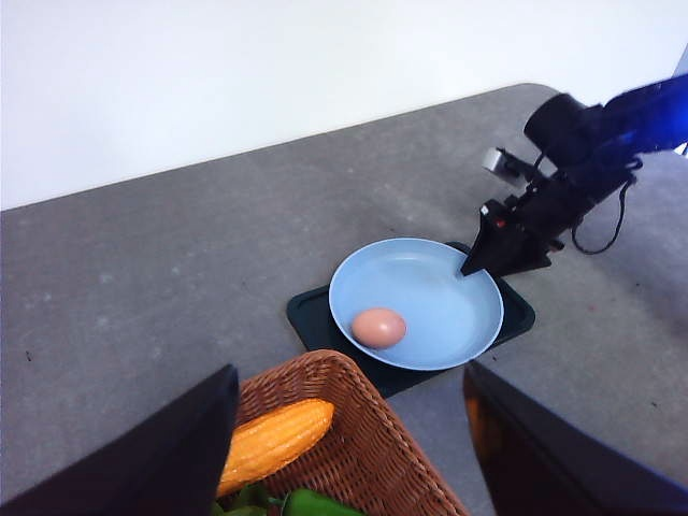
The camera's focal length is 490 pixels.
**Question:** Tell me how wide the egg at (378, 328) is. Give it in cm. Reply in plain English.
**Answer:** The width of the egg at (378, 328) is 6.0 centimetres.

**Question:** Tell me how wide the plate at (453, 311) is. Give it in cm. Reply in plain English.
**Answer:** The width of the plate at (453, 311) is 20.2 centimetres.

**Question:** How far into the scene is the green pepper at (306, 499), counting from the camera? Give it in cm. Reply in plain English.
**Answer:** The green pepper at (306, 499) lies at roughly 38.7 centimetres from the camera.

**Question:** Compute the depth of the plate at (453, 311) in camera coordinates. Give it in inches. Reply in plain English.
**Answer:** The range from the camera to the plate at (453, 311) is 23.7 inches.

